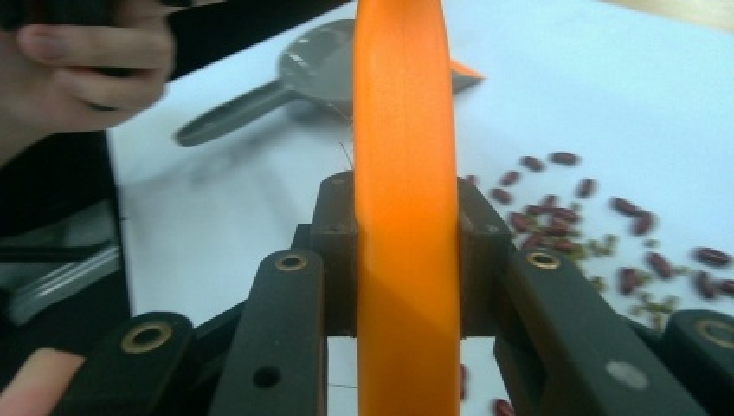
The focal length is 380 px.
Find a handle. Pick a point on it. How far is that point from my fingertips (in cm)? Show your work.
Where the fingertips would meet: pixel (395, 236), depth: about 11.2 cm
Handle: pixel (241, 110), depth: about 32.3 cm
Forward = object depth - fingertip depth = 32.3 - 11.2 = 21.1 cm
Right of the fingertips: about -11.6 cm
Down from the fingertips: about -9.4 cm
Straight-line distance = sqrt(forward^2 + right^2 + down^2) = sqrt(21.1^2 + (-11.6)^2 + (-9.4)^2) = 25.8 cm
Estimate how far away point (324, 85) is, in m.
0.377
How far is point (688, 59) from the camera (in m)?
0.294
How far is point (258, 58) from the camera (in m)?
0.459
